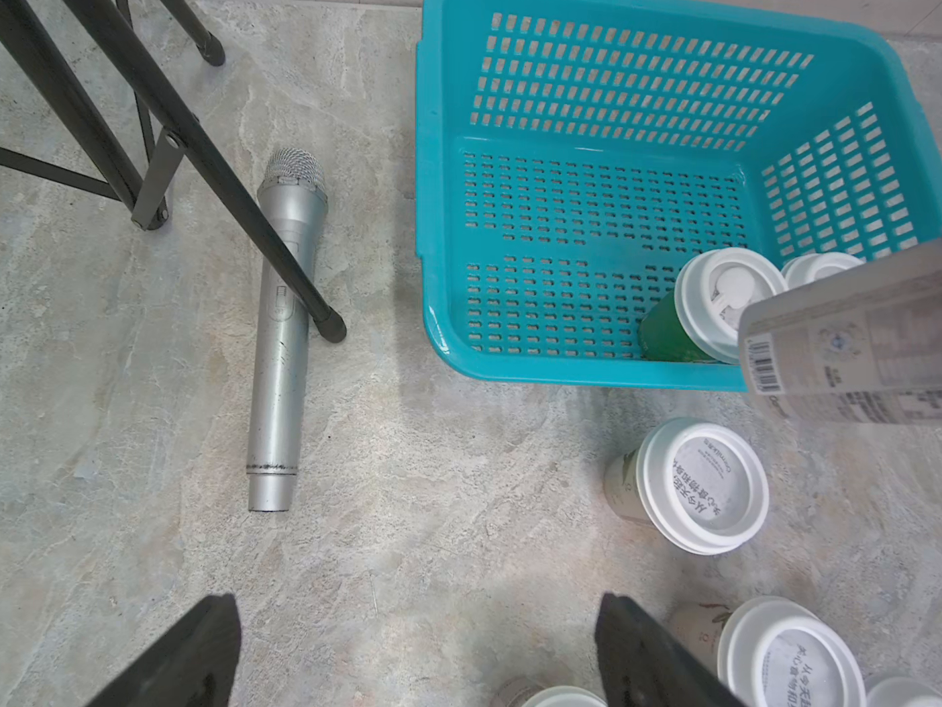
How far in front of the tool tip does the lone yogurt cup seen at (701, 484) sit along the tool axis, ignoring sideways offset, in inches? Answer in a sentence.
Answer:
Depth-wise, along the approach, the lone yogurt cup seen at (701, 484) lies in front of the fingers by 5.4 inches.
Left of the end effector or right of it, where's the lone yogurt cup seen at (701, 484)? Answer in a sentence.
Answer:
To grasp the lone yogurt cup seen at (701, 484), the jaws have to slide right.
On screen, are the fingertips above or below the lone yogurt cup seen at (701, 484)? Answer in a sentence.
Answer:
The fingertips appear below the lone yogurt cup seen at (701, 484) in the 2D image.
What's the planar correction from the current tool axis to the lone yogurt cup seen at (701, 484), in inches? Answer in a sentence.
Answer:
The gripper should go 6.3 inches to the right and 3.6 inches down.
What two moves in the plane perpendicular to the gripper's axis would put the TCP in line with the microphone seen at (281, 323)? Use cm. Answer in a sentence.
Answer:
The gripper should go 9.1 centimeters to the left and 2.8 centimeters down.
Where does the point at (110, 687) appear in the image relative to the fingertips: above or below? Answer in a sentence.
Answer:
In the image, the point at (110, 687) is below the fingertips.
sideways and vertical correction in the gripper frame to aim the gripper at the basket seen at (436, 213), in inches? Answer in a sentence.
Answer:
Move the gripper 0.3 inches to the right and 1.6 inches up.
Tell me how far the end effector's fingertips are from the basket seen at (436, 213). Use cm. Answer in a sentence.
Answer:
From the end effector fingertips to the basket seen at (436, 213) it is 19.3 centimeters.
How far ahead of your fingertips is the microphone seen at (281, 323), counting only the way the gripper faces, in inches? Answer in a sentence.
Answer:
Along the gripper's pointing direction, the microphone seen at (281, 323) lies ahead of the fingertips by 8.1 inches.
